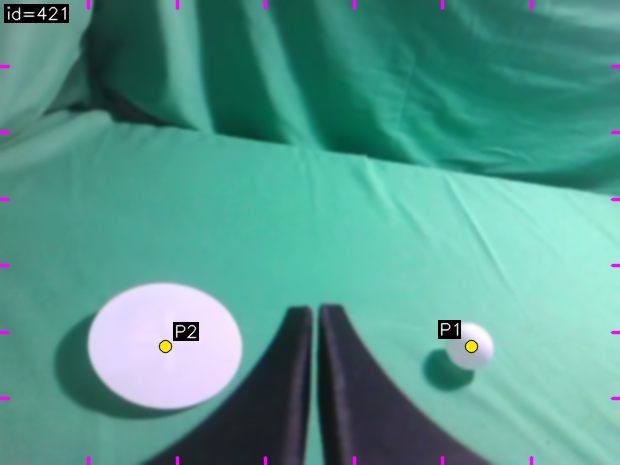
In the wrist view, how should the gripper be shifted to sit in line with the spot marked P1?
133 millimetres right, 176 millimetres down

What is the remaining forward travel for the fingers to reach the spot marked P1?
239 millimetres

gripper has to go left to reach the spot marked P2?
yes

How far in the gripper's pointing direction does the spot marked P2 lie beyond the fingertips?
213 millimetres

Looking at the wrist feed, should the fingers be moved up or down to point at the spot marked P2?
down

